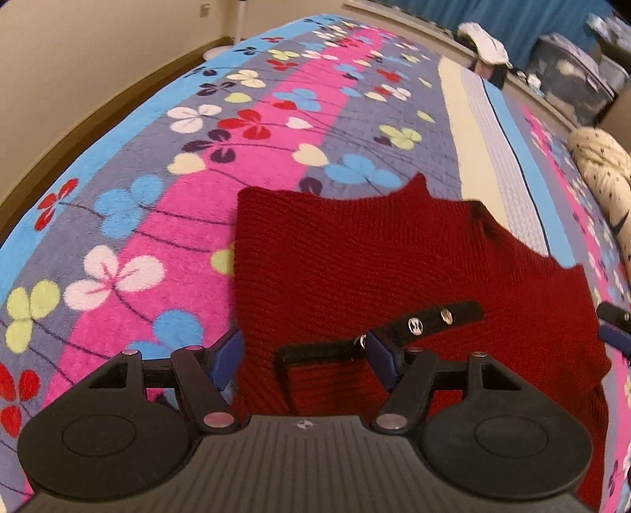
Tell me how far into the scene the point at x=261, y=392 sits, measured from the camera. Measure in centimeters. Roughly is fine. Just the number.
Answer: 16
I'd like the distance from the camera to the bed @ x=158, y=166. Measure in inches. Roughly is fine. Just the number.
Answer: 10
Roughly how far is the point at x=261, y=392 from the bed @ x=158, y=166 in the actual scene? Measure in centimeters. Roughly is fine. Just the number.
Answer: 24
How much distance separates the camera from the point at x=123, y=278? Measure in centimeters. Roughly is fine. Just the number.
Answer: 20
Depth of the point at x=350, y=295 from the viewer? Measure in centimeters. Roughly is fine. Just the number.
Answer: 21
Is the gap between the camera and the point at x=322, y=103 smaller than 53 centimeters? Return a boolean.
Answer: True
